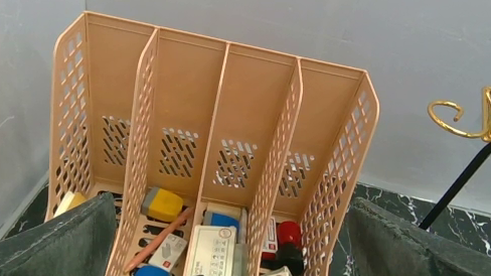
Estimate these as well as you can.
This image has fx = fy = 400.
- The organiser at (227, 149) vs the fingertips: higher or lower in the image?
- Higher.
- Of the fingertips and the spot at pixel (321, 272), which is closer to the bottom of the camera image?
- The spot at pixel (321, 272).
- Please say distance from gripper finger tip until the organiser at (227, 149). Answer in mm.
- 388 millimetres.
